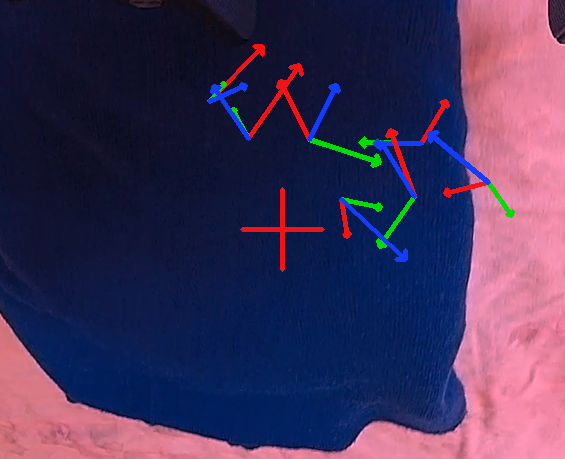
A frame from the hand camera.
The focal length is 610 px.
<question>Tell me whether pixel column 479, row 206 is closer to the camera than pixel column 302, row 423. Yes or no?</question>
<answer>yes</answer>
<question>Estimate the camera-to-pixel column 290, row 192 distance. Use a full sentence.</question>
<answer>Pixel column 290, row 192 has a depth from the camera of 7.3 in.</answer>
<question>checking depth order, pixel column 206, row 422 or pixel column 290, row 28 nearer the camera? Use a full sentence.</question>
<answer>Of pixel column 206, row 422 and pixel column 290, row 28, the camera is closer to pixel column 290, row 28.</answer>
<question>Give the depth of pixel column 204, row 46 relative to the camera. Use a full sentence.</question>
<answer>Along the camera's viewing axis, pixel column 204, row 46 is 6.4 in out.</answer>
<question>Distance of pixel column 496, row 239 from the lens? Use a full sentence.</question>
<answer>The z-distance from the camera to pixel column 496, row 239 is 9.6 in.</answer>
